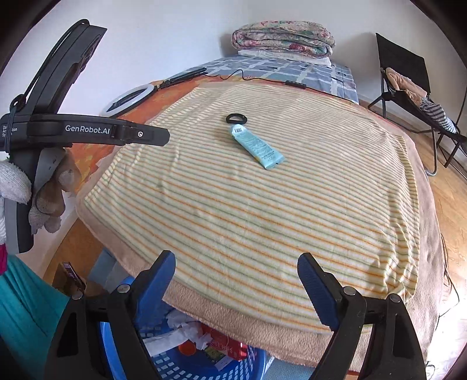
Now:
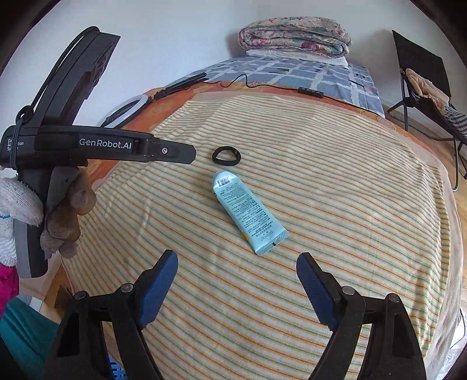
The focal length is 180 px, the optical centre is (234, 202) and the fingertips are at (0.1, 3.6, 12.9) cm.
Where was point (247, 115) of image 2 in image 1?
[248, 97]
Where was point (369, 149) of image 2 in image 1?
[340, 119]
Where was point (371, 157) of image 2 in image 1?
[342, 123]
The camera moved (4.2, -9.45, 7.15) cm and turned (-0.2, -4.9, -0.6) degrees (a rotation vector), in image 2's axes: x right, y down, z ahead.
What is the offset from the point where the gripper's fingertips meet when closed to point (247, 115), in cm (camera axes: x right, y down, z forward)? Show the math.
Same point in image 1: (248, 97)
Lens distortion: too large to triangulate
Depth ≈ 30.2 cm
Right of the camera ≈ 2.4 cm
Down from the camera ≈ -16.0 cm
Offset = (right, down, depth) - fingertips = (2.4, -16.0, 30.2) - (0.1, 3.6, 12.9) = (2.3, -19.6, 17.3) cm
Would closing now pinch that exact spot? no
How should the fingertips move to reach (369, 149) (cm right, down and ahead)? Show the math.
Same point in image 1: (340, 119)
Lens distortion: too large to triangulate
Depth ≈ 21.8 cm
Right of the camera ≈ 21.4 cm
Down from the camera ≈ -8.6 cm
Offset = (right, down, depth) - fingertips = (21.4, -8.6, 21.8) - (0.1, 3.6, 12.9) = (21.3, -12.2, 8.9) cm
Would closing now pinch that exact spot? no
